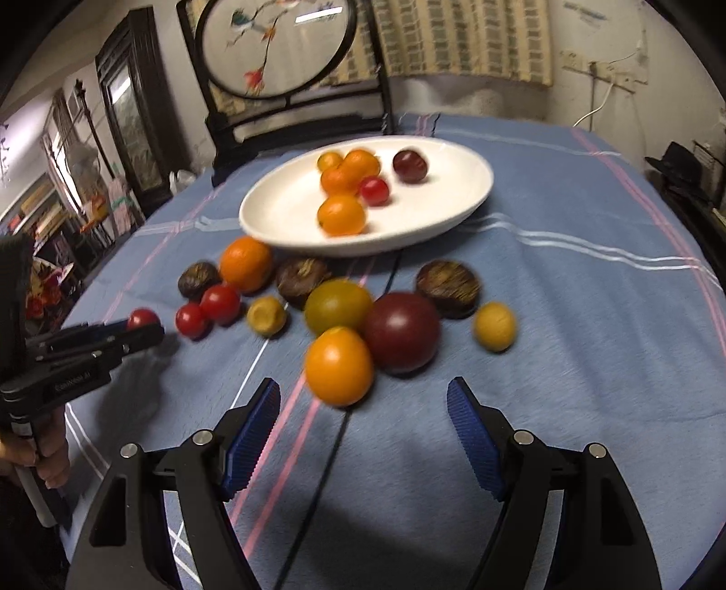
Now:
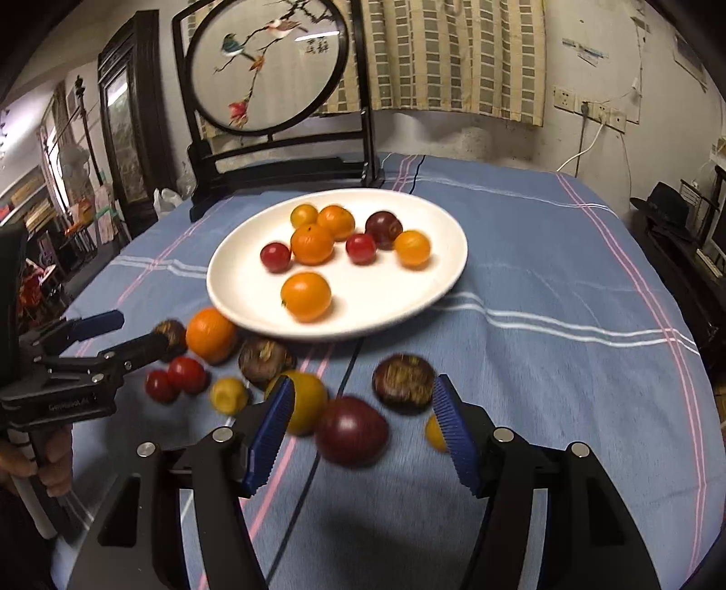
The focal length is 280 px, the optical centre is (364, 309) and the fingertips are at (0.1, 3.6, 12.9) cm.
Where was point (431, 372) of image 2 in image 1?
[473, 275]
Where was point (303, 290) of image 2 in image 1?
[339, 210]
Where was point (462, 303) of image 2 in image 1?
[493, 223]
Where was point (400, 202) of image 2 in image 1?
[423, 143]
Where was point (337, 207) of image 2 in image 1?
[362, 151]
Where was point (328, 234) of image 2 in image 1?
[356, 171]
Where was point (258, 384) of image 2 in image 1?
[296, 301]
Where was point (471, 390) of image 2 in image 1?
[513, 293]
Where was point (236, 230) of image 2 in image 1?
[264, 178]
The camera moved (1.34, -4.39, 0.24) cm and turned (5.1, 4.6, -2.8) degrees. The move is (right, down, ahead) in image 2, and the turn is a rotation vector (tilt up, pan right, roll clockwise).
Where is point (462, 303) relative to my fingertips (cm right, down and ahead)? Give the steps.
Same point in image 1: (493, 223)
Lens distortion: too large to triangulate
Depth ~ 22.6 cm
Right of the camera ~ 8.2 cm
Down from the camera ~ -0.4 cm
From the fingertips = (right, down, depth) - fingertips = (8.2, -0.4, 22.6) - (0.1, 3.6, 12.9) = (8.1, -4.0, 9.7) cm
Between the fingers? no
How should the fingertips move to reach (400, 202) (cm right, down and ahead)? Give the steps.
Same point in image 1: (423, 143)
Lens distortion: too large to triangulate
Depth ~ 32.7 cm
Right of the camera ~ 4.5 cm
Down from the camera ~ -13.2 cm
From the fingertips = (right, down, depth) - fingertips = (4.5, -13.2, 32.7) - (0.1, 3.6, 12.9) = (4.4, -16.8, 19.8) cm
Between the fingers? no
